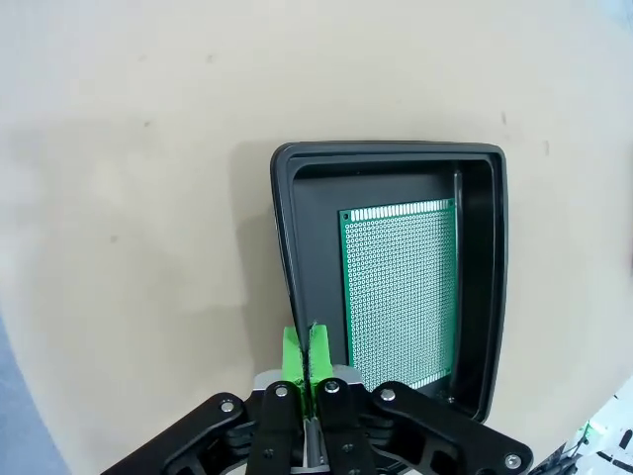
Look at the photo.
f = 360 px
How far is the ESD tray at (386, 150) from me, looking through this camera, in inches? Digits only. 5.5
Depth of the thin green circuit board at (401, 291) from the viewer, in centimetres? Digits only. 17.7
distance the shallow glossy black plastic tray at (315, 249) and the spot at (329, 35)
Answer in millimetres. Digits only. 108
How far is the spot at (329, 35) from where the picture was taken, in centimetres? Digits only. 16.0
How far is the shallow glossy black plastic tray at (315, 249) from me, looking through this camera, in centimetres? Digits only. 15.7
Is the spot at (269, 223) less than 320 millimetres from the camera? Yes
